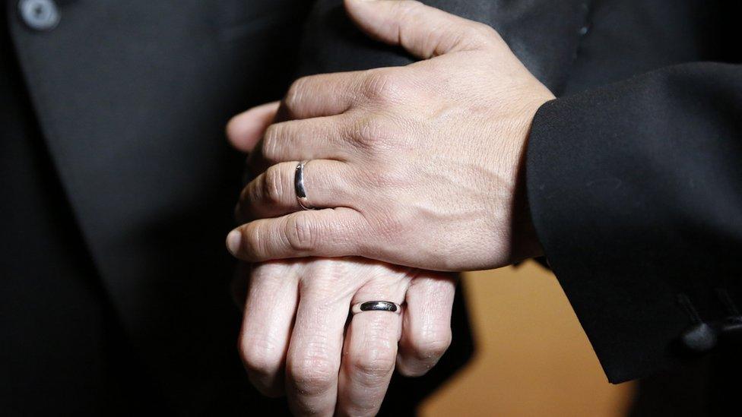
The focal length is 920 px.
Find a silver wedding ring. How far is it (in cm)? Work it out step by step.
Location: (376, 307)
Endpoints: (350, 308), (401, 307)
Apparent size = sqrt((401 - 350)**2 + (308 - 307)**2) = 51 px
Actual size ~ 2.1 cm
Distance from the camera = focal length * actual size / apparent size = 920 * 2.1 / 51 = 37.9 cm
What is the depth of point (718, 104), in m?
0.340
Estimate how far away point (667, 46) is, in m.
0.451
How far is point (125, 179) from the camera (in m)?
0.486
